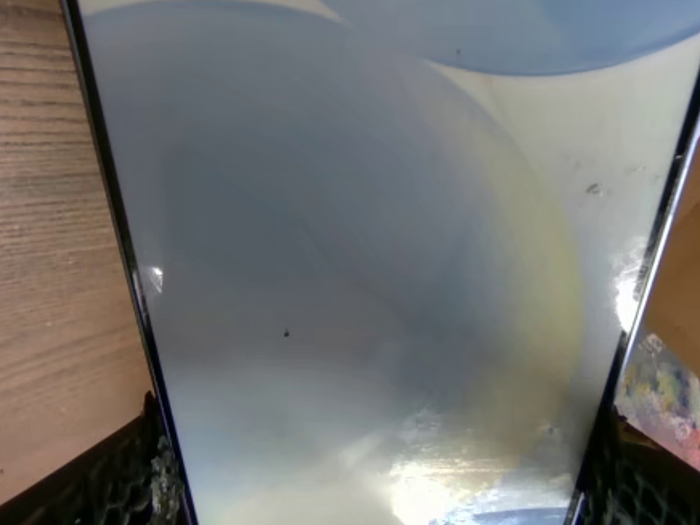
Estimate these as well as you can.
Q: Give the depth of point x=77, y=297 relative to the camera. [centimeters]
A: 24.9 cm
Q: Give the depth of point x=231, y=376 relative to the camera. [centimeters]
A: 8.2 cm
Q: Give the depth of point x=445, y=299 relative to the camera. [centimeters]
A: 7.3 cm
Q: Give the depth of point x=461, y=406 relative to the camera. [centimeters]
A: 8.3 cm
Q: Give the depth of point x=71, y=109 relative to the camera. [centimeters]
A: 18.0 cm
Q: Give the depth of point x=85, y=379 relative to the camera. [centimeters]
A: 30.0 cm
